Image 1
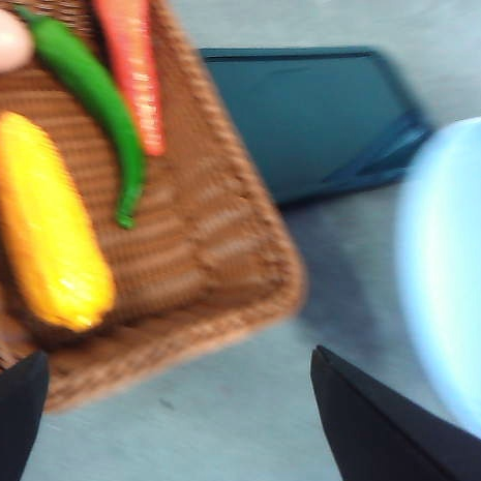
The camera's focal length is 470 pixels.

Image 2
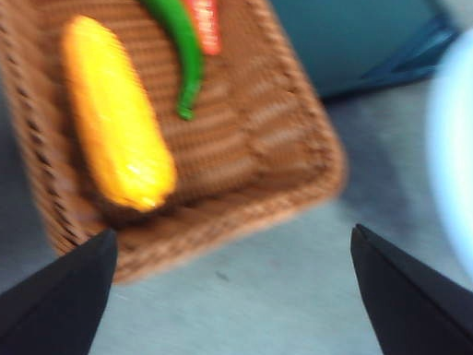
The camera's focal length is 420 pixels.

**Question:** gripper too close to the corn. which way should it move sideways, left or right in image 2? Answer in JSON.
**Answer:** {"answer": "right"}

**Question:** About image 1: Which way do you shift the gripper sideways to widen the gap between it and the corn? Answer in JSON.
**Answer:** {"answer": "right"}

